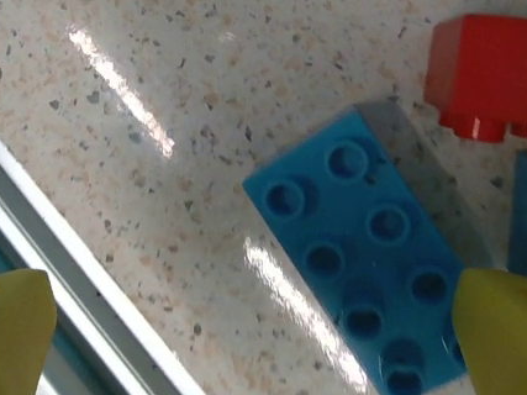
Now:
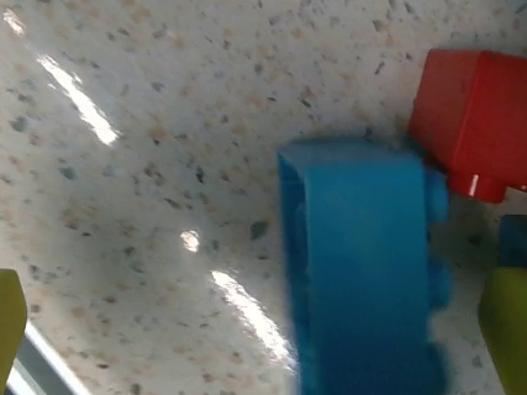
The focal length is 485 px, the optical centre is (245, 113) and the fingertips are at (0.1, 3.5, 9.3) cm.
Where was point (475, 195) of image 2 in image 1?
[479, 137]
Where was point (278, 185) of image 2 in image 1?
[316, 139]
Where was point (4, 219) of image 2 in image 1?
[82, 180]
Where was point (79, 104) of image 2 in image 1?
[144, 77]
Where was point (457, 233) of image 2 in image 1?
[480, 177]
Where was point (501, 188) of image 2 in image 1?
[501, 128]
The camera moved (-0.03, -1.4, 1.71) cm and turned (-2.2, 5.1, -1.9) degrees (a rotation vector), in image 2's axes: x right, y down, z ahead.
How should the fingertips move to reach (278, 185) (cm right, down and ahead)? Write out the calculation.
In image 1: (316, 139)
Lens distortion: small
Corrected for the turn = (316, 139) rotated by (2.2, -5.1, 1.9) degrees = (272, 122)
Shift in y = 122 - 185 = -63 px
Pixels from centre = 122 - 113 = 9 px
Depth = (focal length * move down - pixels from centre * move ahead) / shift = (485 * (-1.4) - 9 * 1.71) / (-63) = (-679 - 15.39) / (-63) = -694.39 / (-63) = 11.0 cm
Right of the camera = (x - centre x) * depth / focal length = (278 - 245) * 11.0 / 485 = 0.7 cm
Down from the camera = (y - centre y) * depth / focal length = (185 - 113) * 11.0 / 485 = 1.6 cm
From the fingertips = (right, down, depth) - fingertips = (0.7, 1.6, 11.0) - (0.1, 3.5, 9.3) = (0.6, -1.9, 1.7) cm
Between the fingers? no
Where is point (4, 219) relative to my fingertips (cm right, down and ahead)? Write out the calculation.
In image 1: (82, 180)
Lens distortion: small
Corrected for the turn = (82, 180) rotated by (2.2, -5.1, 1.9) degrees = (31, 157)
Shift in y = 157 - 219 = -62 px
Pixels from centre = 157 - 113 = 44 px
Depth = (focal length * move down - pixels from centre * move ahead) / shift = (485 * (-1.4) - 44 * 1.71) / (-62) = (-679 - 75.24) / (-62) = -754.24 / (-62) = 12.2 cm
Right of the camera = (x - centre x) * depth / focal length = (4 - 245) * 12.2 / 485 = -6.1 cm
Down from the camera = (y - centre y) * depth / focal length = (219 - 113) * 12.2 / 485 = 2.7 cm
From the fingertips = (right, down, depth) - fingertips = (-6.1, 2.7, 12.2) - (0.1, 3.5, 9.3) = (-6.2, -0.8, 2.9) cm
Between the fingers? no
